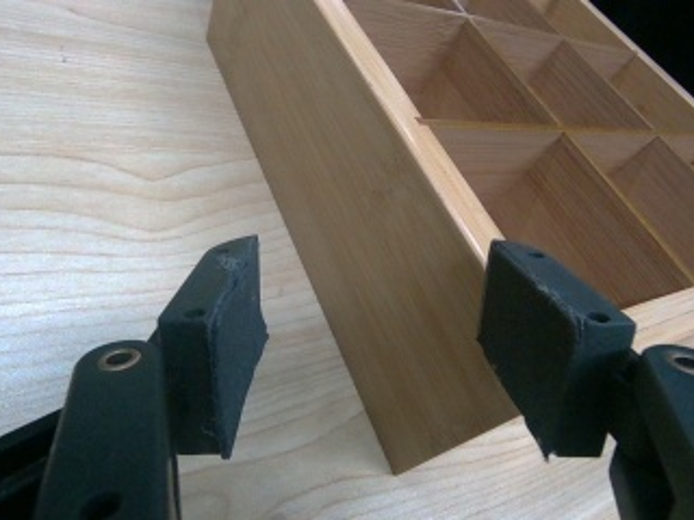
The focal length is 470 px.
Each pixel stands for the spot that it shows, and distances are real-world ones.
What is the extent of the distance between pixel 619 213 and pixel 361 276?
88 millimetres

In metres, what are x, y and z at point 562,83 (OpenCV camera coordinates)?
(0.108, -0.089, 0.240)

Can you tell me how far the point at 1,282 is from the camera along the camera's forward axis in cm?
13.4

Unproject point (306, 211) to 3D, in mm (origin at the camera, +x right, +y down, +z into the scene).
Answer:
(-15, -18, 176)

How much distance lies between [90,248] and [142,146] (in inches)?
2.11

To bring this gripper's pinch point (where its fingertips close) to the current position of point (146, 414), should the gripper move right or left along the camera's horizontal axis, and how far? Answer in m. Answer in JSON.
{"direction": "left", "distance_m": 0.031}

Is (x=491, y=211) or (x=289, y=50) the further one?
(x=491, y=211)

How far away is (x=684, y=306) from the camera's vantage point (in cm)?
13.5

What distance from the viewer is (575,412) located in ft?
0.241

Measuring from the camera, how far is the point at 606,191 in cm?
16.1

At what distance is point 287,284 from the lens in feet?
0.572

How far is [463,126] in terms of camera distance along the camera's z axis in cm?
14.4

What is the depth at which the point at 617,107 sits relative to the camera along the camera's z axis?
0.223 metres

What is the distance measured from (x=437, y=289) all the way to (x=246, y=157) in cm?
11.7

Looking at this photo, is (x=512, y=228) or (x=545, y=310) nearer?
(x=545, y=310)

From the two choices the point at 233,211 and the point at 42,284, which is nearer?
the point at 42,284

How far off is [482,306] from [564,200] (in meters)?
0.099

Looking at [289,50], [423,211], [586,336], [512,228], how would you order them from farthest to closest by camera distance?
[512,228], [289,50], [423,211], [586,336]

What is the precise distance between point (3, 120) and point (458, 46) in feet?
0.602

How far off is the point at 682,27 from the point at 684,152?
1.270m

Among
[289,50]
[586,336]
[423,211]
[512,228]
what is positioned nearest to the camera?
[586,336]

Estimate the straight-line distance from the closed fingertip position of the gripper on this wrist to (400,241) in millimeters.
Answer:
27

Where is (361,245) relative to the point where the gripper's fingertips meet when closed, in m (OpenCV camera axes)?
(-0.002, -0.011, 0.037)

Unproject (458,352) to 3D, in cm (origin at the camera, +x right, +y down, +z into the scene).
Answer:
(2.8, 2.4, 12.1)

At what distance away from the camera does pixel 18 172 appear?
15.6 cm

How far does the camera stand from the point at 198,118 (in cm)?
20.7

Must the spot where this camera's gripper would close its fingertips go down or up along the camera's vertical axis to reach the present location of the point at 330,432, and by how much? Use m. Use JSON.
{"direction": "down", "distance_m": 0.048}
